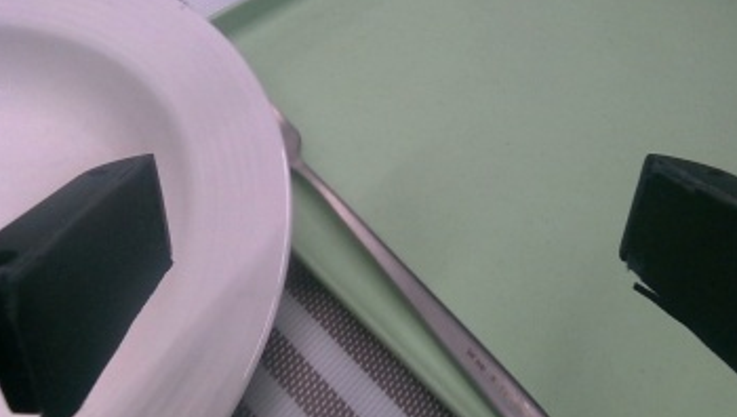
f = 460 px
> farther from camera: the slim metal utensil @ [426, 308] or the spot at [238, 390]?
the slim metal utensil @ [426, 308]
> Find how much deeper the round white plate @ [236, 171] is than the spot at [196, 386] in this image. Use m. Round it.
approx. 0.03 meters
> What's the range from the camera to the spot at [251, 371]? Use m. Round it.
approx. 0.12 meters
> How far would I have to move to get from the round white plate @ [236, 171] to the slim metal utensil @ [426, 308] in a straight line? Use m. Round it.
approx. 0.08 meters
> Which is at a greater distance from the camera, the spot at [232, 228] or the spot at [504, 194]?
the spot at [504, 194]
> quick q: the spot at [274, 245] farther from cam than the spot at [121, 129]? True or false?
false
